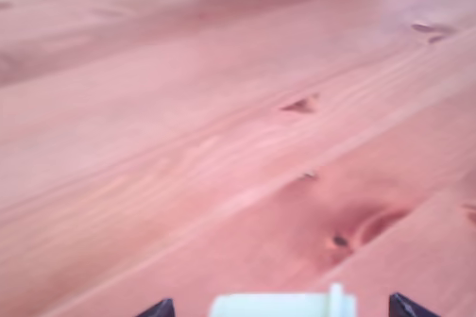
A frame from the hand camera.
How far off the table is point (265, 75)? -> 0.000 m
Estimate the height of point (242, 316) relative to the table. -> 0.023 m
